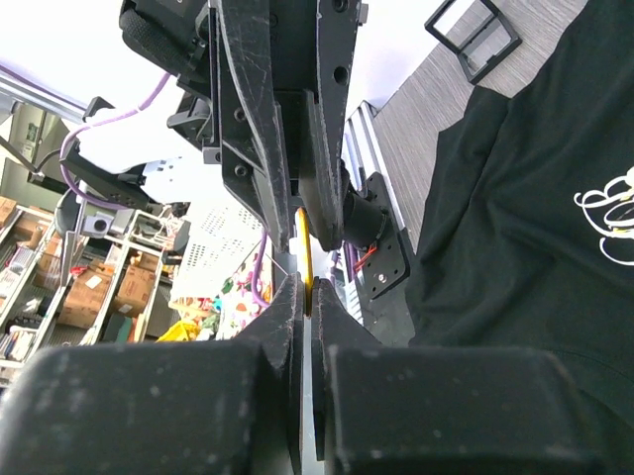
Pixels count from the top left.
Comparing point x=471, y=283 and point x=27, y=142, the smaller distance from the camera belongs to point x=471, y=283.
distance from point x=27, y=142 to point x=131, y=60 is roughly 198 in
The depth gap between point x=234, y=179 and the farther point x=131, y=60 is 16 in.
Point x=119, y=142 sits 16 in from the camera.
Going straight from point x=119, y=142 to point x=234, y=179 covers 11 in.
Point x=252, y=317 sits 29 in from the camera.
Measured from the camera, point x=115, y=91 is 26 in away.
